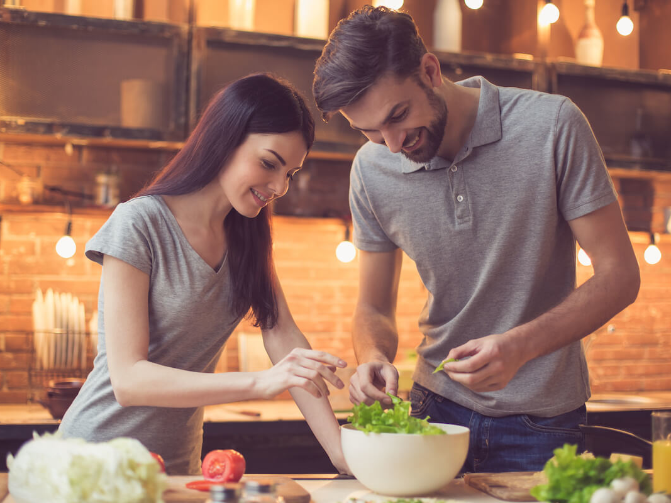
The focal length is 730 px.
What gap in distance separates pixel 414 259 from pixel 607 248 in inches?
16.4

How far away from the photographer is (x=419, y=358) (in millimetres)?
1746

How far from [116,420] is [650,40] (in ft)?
10.0

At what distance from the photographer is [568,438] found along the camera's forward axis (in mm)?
1482

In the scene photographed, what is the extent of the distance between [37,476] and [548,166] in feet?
3.58

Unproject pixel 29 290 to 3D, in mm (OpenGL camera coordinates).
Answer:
(-1186, -153, -2859)

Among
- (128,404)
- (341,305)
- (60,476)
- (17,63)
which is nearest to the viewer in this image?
(60,476)

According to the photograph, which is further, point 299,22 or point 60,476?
point 299,22

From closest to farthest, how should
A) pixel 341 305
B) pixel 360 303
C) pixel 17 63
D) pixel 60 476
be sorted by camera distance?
1. pixel 60 476
2. pixel 360 303
3. pixel 17 63
4. pixel 341 305

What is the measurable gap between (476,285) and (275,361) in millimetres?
472

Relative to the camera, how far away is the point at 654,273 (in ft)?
11.7

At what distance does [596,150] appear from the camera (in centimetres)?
151

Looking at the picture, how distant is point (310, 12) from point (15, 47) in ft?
3.57

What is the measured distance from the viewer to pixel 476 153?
1.56 m

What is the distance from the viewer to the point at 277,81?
1568 mm

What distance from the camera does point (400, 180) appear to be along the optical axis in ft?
5.43

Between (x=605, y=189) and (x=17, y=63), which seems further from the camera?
(x=17, y=63)

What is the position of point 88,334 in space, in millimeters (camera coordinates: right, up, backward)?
(-907, -306, -2698)

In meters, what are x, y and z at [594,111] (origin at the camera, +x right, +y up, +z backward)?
(1.10, 0.59, -3.08)

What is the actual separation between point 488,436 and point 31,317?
2.02 meters

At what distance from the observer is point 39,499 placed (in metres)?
0.95

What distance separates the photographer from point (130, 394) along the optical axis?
1291 mm

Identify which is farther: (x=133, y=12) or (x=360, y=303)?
(x=133, y=12)
